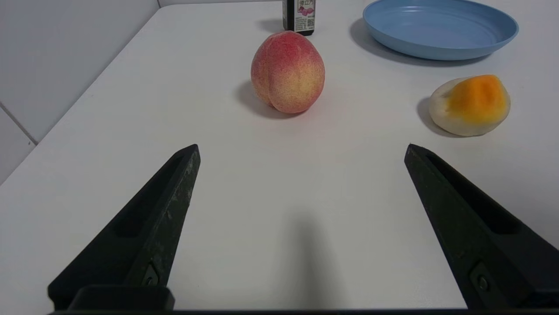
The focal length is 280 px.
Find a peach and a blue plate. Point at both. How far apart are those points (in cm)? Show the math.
Peach: at (288, 64), depth ~ 24.3 cm
Blue plate: at (439, 29), depth ~ 41.8 cm
Difference across the image ~ 25.8 cm
Depth difference = 41.8 - 24.3 = 17.5 cm
Straight-line distance = sqrt(difference across the image**2 + depth difference**2) = sqrt(25.8**2 + 17.5**2) = 31.2 cm
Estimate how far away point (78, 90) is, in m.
0.33
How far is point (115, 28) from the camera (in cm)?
40.9
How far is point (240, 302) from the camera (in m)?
0.17
